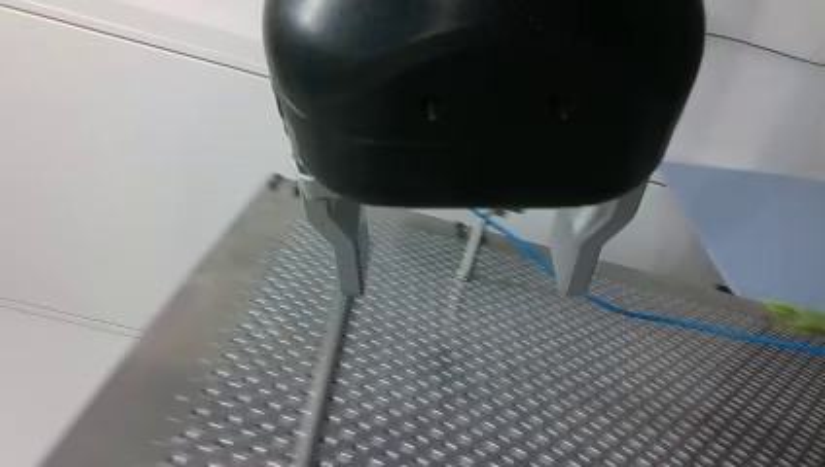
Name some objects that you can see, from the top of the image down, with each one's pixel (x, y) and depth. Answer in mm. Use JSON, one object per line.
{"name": "light blue panel", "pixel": [763, 234], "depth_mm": 1054}
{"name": "blue cable", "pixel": [522, 246], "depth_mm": 776}
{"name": "metal rod", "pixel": [464, 271], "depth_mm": 643}
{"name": "yellow-green object", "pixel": [792, 316], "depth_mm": 799}
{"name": "metal rod", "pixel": [318, 392], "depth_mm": 316}

